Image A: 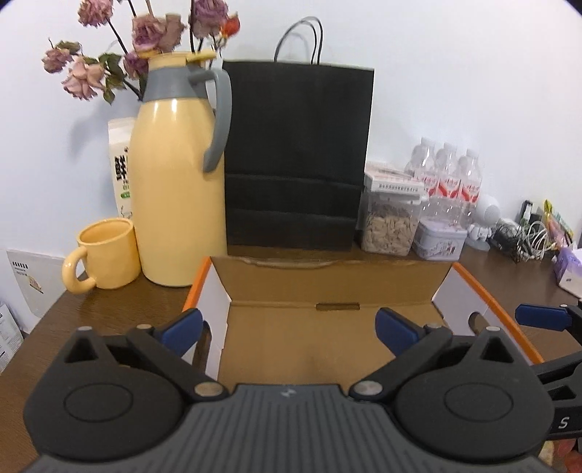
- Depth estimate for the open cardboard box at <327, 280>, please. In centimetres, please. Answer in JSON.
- {"result_cm": 33}
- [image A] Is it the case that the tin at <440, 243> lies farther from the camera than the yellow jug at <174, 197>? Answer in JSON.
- {"result": true}
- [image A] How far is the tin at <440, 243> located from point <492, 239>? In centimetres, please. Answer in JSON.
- {"result_cm": 26}
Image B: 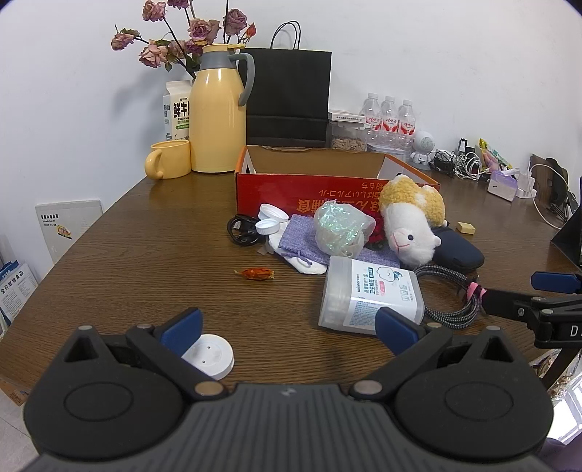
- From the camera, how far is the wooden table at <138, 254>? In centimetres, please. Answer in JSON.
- {"result_cm": 31}
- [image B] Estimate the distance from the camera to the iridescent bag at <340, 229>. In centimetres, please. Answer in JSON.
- {"result_cm": 27}
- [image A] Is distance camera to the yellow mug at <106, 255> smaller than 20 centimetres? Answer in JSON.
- {"result": false}
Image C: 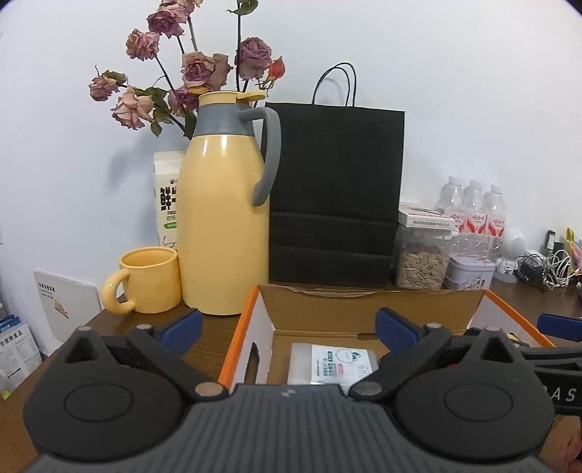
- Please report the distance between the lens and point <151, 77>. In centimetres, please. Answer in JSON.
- {"result_cm": 53}
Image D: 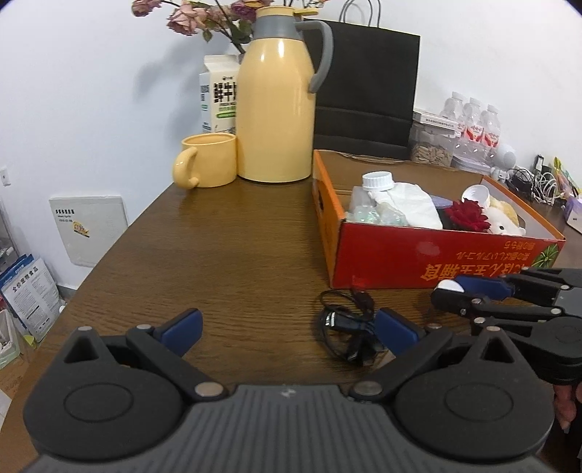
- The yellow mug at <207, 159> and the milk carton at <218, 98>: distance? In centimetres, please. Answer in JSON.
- {"result_cm": 15}
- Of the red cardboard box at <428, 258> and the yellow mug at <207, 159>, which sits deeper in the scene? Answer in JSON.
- {"result": "yellow mug"}
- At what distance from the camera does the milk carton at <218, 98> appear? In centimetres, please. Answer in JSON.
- {"result_cm": 45}
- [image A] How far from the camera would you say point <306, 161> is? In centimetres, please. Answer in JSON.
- {"result_cm": 44}
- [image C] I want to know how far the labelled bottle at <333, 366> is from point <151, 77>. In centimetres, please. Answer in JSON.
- {"result_cm": 72}
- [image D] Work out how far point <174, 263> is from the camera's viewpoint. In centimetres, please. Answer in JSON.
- {"result_cm": 27}
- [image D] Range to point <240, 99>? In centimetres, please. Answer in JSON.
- {"result_cm": 40}
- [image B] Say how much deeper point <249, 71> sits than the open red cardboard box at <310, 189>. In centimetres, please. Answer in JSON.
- {"result_cm": 12}
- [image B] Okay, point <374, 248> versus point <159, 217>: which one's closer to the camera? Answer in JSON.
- {"result": "point <374, 248>"}
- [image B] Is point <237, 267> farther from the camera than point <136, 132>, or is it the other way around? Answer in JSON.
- {"result": "point <136, 132>"}
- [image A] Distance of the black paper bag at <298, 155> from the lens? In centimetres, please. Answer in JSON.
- {"result_cm": 43}
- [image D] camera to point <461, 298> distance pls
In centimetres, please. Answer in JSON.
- {"result_cm": 17}
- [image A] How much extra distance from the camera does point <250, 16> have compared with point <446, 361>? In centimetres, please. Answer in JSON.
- {"result_cm": 32}
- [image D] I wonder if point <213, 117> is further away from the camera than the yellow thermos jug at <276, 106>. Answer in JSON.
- {"result": true}
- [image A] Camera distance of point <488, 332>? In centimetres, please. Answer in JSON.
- {"result_cm": 8}
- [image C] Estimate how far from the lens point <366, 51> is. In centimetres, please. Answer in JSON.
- {"result_cm": 48}
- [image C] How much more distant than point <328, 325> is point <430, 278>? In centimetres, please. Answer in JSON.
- {"result_cm": 13}
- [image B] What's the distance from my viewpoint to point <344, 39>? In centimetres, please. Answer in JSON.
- {"result_cm": 67}
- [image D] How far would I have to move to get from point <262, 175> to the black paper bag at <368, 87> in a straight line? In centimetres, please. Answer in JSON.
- {"result_cm": 30}
